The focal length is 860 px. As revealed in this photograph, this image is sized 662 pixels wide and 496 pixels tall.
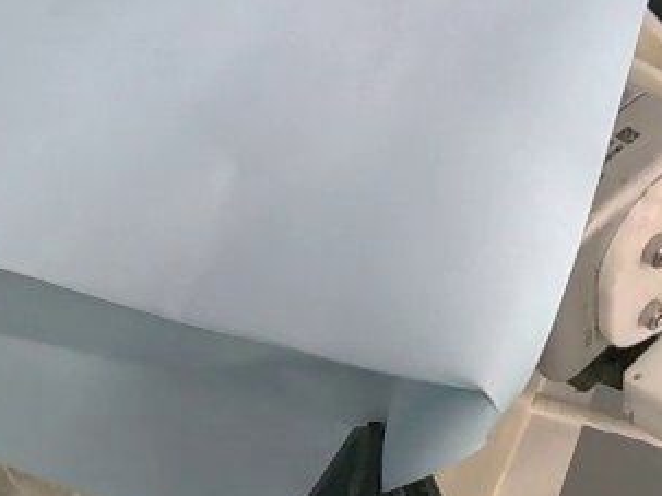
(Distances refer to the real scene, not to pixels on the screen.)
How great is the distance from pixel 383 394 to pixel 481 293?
25 mm

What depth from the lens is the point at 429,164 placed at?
11.9 cm

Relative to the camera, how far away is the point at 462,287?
111 mm

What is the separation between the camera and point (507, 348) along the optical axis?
0.107 m

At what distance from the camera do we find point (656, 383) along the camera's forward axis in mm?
156

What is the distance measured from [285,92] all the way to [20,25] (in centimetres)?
4.7

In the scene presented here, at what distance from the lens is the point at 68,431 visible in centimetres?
16.0

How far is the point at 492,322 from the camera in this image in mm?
108

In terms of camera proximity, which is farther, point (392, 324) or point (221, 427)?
point (221, 427)

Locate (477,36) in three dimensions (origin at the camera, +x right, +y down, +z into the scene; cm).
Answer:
(2.1, -3.0, 12.4)

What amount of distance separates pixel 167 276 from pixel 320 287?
0.023 m

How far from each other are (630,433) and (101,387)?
0.105 metres

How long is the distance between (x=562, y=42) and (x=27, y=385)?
0.110m

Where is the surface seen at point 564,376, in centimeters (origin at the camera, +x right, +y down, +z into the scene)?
(4.3, 2.4, 15.3)

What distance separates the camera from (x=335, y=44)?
5.11 inches

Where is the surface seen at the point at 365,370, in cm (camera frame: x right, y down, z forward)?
(0.5, 1.7, 11.7)

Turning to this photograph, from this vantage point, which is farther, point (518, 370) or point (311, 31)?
point (311, 31)

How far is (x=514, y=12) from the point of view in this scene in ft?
0.409

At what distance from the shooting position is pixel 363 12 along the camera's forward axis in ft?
0.428
